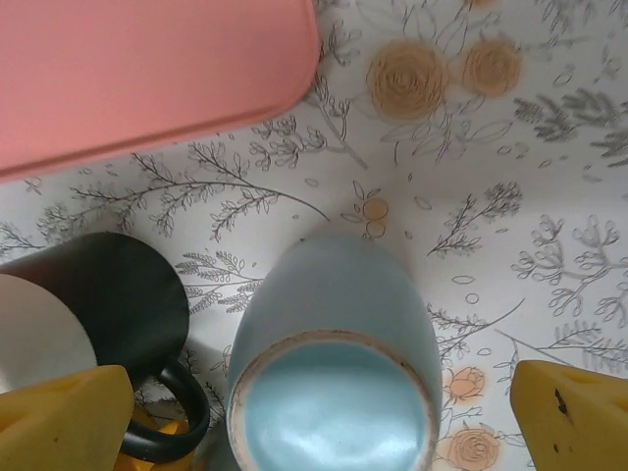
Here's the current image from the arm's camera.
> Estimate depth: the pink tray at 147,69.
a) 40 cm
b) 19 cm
b)
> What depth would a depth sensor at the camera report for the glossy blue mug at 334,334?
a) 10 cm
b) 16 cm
a)
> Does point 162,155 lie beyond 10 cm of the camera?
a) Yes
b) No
a)
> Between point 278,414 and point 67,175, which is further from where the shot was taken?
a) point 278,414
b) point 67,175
b)
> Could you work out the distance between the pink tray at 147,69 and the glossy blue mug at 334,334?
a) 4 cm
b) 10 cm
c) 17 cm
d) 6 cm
c)
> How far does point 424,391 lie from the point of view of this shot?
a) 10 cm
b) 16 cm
a)
